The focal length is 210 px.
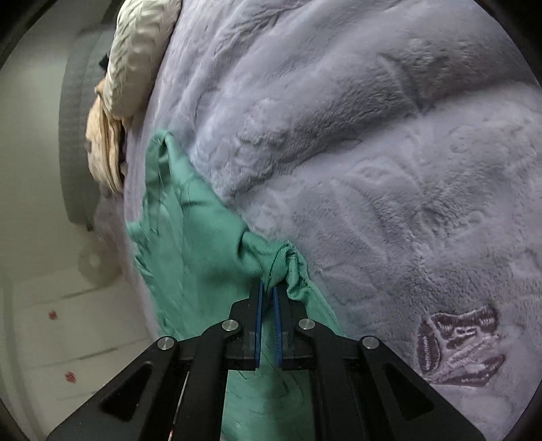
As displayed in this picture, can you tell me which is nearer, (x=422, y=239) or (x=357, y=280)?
(x=422, y=239)

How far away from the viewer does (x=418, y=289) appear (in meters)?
0.072

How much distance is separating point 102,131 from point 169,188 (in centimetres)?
60.2

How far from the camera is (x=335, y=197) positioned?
0.099 meters

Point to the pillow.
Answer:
[139, 57]

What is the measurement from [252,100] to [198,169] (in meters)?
0.081

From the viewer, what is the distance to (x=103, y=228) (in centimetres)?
127.9

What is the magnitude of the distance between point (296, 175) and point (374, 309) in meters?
0.082

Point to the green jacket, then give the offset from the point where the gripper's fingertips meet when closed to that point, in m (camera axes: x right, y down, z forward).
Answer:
(190, 244), offset (-0.069, -0.024, 0.048)

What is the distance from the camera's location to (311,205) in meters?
0.109

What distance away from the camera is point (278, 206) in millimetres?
124

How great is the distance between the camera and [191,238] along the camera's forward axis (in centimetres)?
17.0

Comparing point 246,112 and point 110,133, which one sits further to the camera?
point 110,133

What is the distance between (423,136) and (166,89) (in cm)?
33.0

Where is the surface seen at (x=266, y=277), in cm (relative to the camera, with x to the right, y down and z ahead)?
(0.0, 2.7, 11.7)

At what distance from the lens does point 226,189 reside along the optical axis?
0.497 feet

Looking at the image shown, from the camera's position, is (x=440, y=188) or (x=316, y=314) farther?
(x=316, y=314)

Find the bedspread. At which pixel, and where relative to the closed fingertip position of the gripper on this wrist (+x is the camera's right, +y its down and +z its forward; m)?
(389,189), offset (0.052, -0.054, -0.050)

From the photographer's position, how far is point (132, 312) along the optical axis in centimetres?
185.1

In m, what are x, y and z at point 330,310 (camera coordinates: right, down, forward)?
(0.034, 0.043, 0.104)
